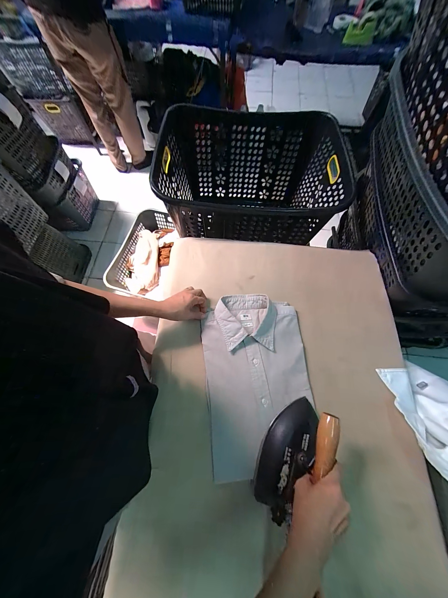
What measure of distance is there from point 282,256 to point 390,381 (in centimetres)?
38.7

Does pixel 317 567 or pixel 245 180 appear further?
pixel 245 180

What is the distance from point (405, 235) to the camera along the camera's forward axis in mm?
429

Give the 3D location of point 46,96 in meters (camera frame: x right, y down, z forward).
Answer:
(-1.550, -1.771, 1.762)

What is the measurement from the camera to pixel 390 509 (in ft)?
1.28

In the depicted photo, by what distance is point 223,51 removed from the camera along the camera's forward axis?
1.31 metres

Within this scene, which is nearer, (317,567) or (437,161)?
(317,567)

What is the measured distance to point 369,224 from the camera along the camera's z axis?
605mm

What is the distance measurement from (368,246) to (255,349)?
49.4 centimetres

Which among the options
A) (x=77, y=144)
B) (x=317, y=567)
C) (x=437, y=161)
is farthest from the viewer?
(x=77, y=144)

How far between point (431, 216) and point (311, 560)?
529 mm

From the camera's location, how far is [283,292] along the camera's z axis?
1.763ft

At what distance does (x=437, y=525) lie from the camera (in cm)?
37.6

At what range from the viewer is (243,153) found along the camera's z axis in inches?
31.89

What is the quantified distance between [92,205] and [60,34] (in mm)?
877

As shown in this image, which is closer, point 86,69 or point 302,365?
point 302,365

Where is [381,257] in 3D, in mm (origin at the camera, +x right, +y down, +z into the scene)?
(426, -114, 545)

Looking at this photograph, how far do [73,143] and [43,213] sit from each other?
4.646 ft

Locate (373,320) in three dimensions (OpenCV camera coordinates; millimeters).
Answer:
(382, 54, 515)

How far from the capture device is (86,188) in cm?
149.1

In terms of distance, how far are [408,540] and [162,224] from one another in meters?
1.54

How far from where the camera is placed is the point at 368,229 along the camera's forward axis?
2.013 feet

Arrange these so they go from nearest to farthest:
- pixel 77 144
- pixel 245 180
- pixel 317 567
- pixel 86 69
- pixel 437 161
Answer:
pixel 317 567 < pixel 437 161 < pixel 245 180 < pixel 86 69 < pixel 77 144
